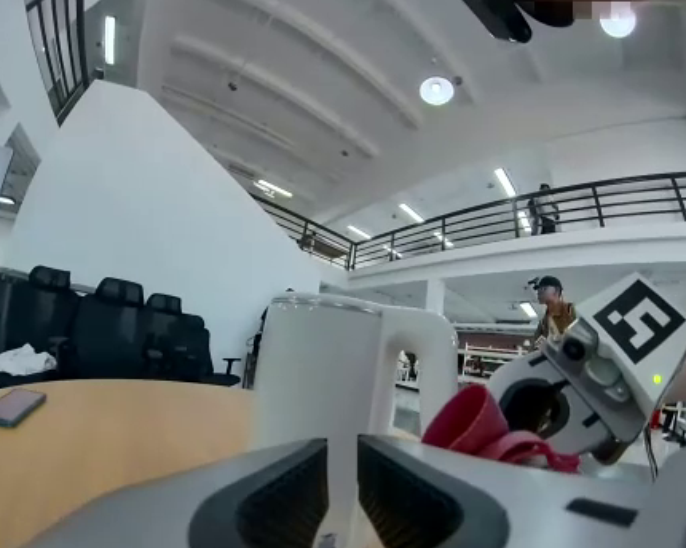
What's the camera's distance to the point at 375,274?
Answer: Depth: 5.78 meters.
Tell me how far into the scene the point at 260,234 sits, measured from the camera.
Answer: It's 3.53 meters away.
Let me know the depth of the point at 141,166.
Answer: About 2.41 meters from the camera.
Say how far the point at 141,166 is from the point at 187,322.
Answer: It's about 2.03 meters.
I want to know how far the point at 562,265 is from the camera.
Answer: The camera is 2.89 meters from the point at 562,265.
How far are the point at 465,183 and the point at 562,265 from each other?
Answer: Straight line: 3.95 meters.
Tell me the distance from the viewpoint to the point at 461,148.
Answer: It's 5.29 meters away.
